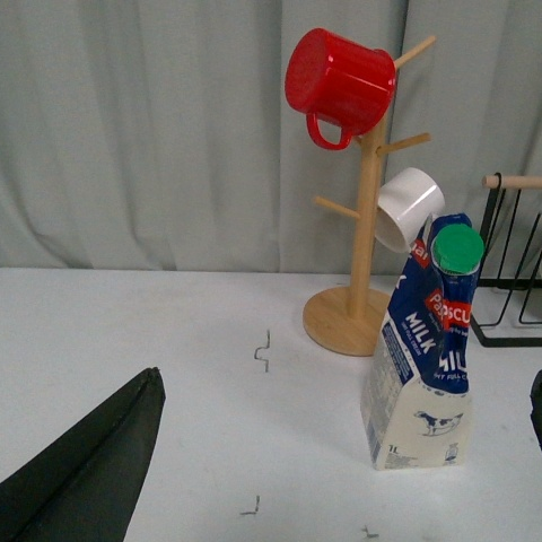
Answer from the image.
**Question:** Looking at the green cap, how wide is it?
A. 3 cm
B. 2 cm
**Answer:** A

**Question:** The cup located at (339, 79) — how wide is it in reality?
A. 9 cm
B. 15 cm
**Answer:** A

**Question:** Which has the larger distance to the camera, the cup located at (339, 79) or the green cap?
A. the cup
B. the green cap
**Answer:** A

